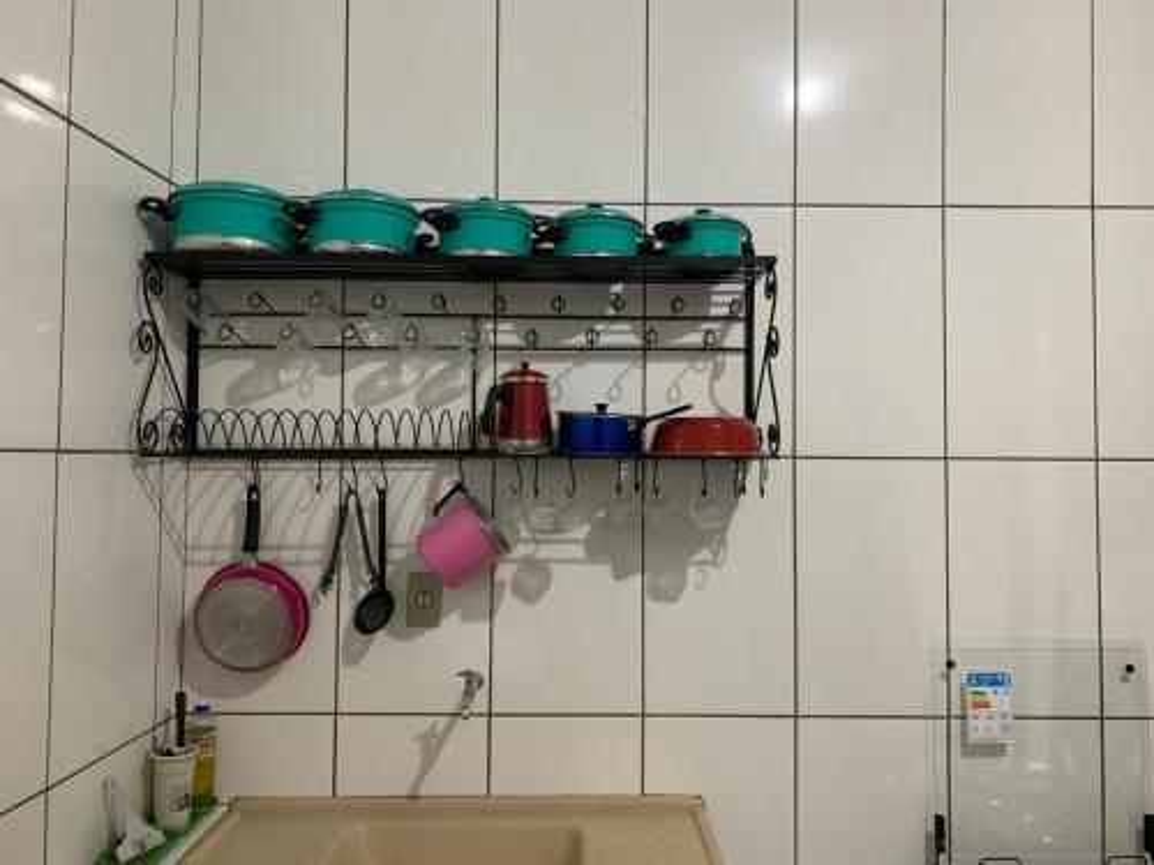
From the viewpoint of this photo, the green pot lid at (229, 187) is 68 in away.
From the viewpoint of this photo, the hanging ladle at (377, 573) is 75 in away.
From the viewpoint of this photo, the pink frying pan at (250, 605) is 73 in away.
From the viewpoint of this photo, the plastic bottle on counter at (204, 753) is 72 in away.
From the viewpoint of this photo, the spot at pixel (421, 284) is 77 in away.
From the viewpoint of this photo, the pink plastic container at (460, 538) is 72 in away.
